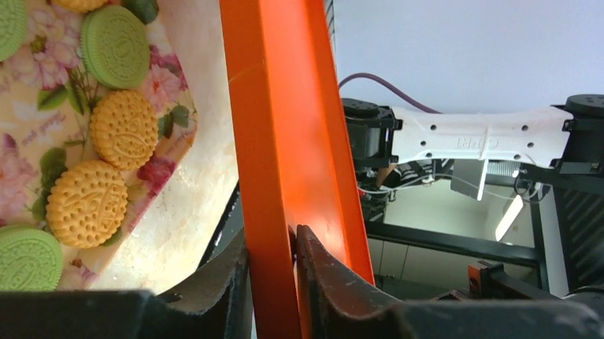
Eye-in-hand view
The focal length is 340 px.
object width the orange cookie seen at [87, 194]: 0.047 meters
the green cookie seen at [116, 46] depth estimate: 0.186 meters
